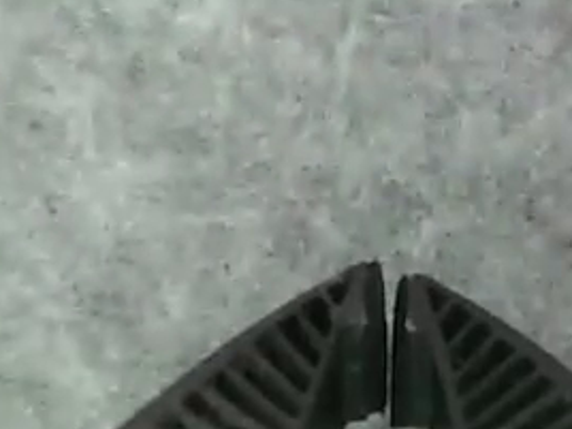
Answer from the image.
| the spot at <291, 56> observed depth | 136 millimetres |
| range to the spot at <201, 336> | 138 millimetres |
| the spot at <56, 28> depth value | 137 millimetres |
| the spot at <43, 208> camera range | 138 millimetres |
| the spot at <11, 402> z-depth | 138 millimetres |
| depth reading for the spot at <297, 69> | 136 millimetres |
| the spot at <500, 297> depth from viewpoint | 136 millimetres |
